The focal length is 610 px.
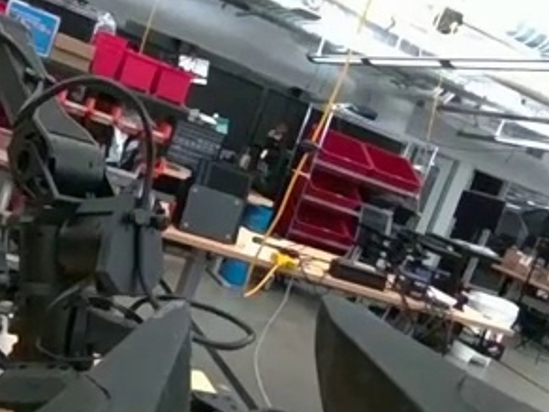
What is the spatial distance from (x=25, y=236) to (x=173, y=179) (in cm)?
204.8

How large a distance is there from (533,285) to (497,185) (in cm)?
97.2

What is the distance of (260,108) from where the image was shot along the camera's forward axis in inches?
188.44

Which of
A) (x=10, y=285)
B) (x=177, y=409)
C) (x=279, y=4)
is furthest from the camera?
(x=279, y=4)

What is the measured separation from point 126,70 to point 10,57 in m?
1.675

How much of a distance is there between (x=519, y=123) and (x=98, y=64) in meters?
4.590

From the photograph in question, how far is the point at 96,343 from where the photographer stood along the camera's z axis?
48.4cm

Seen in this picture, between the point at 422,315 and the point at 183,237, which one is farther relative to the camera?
the point at 422,315

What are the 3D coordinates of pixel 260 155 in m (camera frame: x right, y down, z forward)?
(-0.124, -0.376, 4.572)

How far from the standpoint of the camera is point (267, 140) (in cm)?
463.0

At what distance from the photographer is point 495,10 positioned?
5.328 metres

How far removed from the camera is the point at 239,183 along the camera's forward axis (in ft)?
7.919

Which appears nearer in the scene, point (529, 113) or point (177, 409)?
point (177, 409)

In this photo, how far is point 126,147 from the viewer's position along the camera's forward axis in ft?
7.087

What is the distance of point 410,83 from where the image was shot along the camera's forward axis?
5.663 metres

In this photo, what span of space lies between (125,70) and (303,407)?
1.909m

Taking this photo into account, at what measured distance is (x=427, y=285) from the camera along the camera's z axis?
10.200 feet

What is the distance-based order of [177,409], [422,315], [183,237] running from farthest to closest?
[422,315], [183,237], [177,409]

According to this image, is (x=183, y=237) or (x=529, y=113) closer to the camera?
(x=183, y=237)

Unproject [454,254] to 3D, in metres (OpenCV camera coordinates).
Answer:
(1.236, 0.347, 4.491)

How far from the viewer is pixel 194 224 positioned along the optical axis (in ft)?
7.694

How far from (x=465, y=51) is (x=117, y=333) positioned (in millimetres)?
5538

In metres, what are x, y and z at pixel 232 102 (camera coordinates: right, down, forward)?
(-0.344, -0.795, 4.710)
